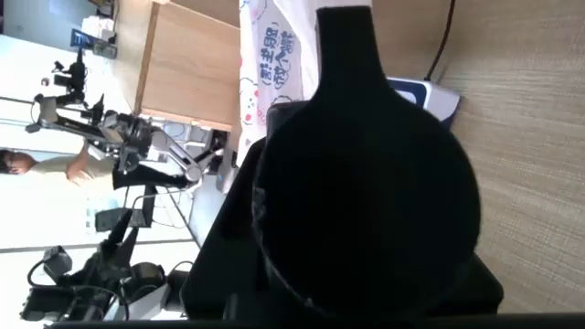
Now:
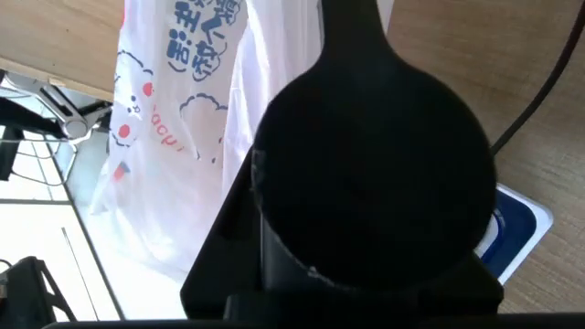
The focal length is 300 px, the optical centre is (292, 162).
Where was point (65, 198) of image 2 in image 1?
[189, 237]
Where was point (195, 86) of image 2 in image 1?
[276, 92]
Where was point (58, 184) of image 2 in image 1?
[182, 226]
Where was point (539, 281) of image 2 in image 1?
[467, 130]
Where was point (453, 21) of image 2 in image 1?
[408, 15]
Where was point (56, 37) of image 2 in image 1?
[193, 95]
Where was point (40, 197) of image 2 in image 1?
[172, 238]
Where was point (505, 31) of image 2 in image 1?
[432, 12]
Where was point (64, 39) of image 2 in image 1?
[197, 96]
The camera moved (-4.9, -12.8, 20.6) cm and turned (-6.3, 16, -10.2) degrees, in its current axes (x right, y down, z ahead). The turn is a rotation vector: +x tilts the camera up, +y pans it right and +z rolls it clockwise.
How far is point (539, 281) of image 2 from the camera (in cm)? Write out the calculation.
Same point in image 1: (467, 130)
Lens distortion: small
Corrected for the turn = (467, 130) rotated by (6.3, -16, 10.2) degrees = (375, 123)
Parallax in x = 375 − 539 = -164 px
Pixels from centre = 375 − 292 = 83 px
Depth = (focal length × move right − pixels from centre × move ahead) ÷ parallax = (300 × (-4.9) − 83 × 20.6) ÷ (-164) = (-1470 − 1709.8) ÷ (-164) = -3179.8 ÷ (-164) = 19.4 cm
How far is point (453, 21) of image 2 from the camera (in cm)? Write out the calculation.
Same point in image 1: (408, 15)
Lens distortion: small
Corrected for the turn = (408, 15) rotated by (6.3, -16, 10.2) degrees = (349, 1)
Parallax in x = 349 − 453 = -104 px
Pixels from centre = 349 − 292 = 57 px
Depth = (focal length × move right − pixels from centre × move ahead) ÷ parallax = (300 × (-4.9) − 57 × 20.6) ÷ (-104) = (-1470 − 1174.2) ÷ (-104) = -2644.2 ÷ (-104) = 25.4 cm
